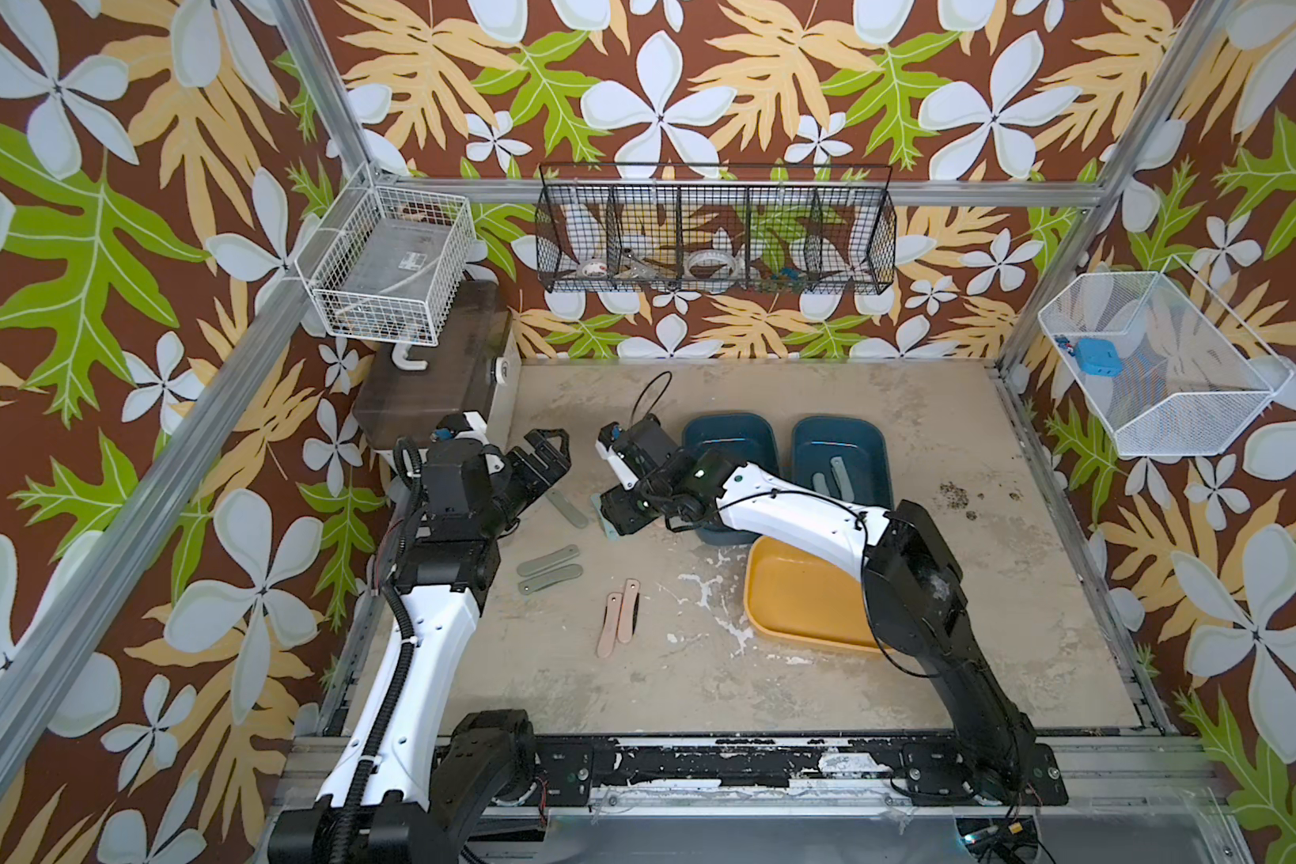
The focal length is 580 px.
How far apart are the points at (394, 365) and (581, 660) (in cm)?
54.9
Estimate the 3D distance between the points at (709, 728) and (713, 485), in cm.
37.5
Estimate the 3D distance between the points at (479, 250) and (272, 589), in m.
0.630
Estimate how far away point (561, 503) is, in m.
1.017
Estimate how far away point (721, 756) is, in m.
0.777
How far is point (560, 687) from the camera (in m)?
0.825
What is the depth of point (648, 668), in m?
0.845
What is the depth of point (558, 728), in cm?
79.5
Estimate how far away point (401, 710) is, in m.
0.442
